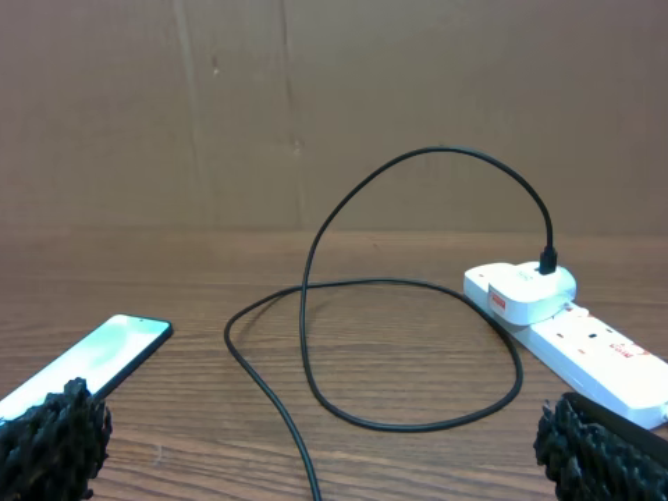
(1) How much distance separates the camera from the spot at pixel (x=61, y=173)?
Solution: 69.1 cm
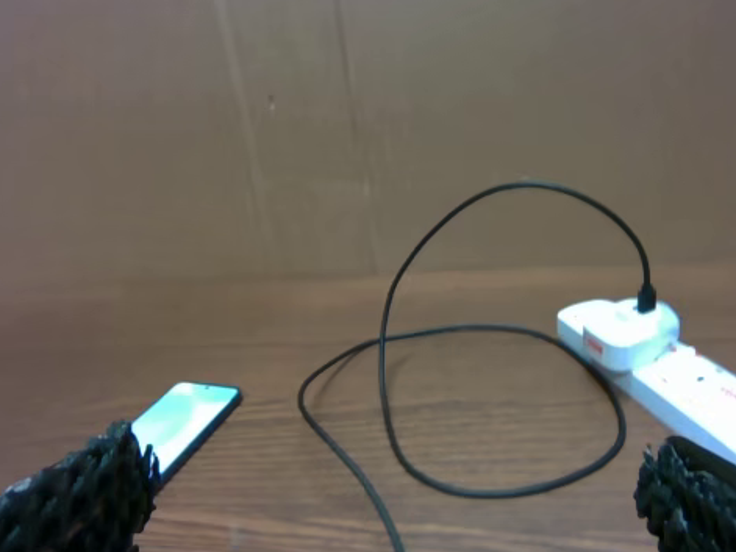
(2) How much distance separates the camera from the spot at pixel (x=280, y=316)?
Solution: 60.1 cm
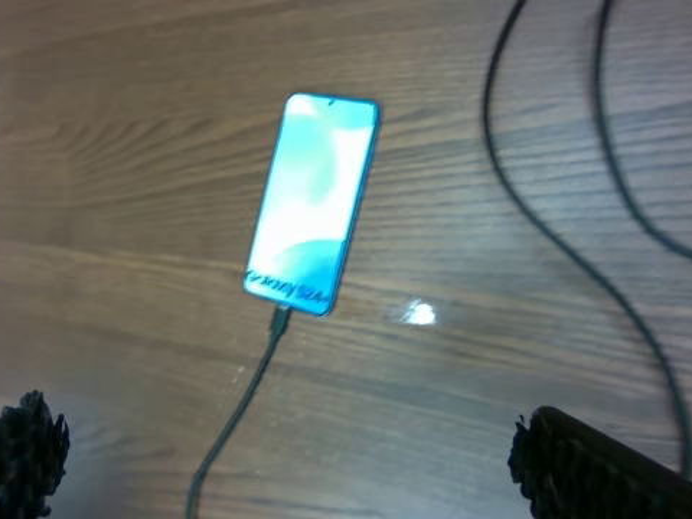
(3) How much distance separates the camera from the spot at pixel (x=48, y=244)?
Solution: 43.9 cm
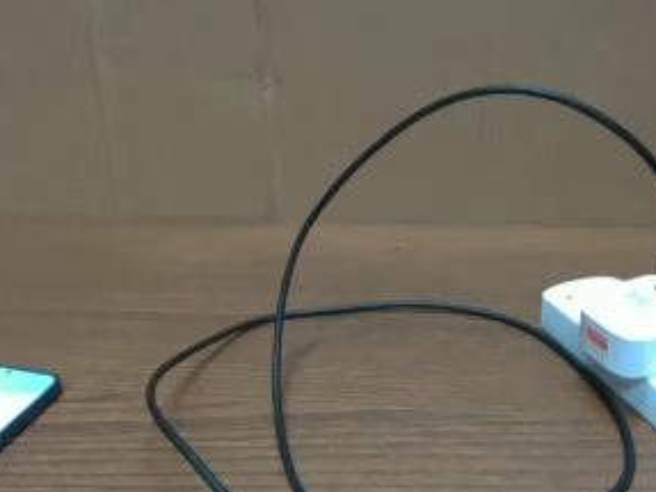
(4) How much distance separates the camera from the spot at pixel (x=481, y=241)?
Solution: 59.3 cm
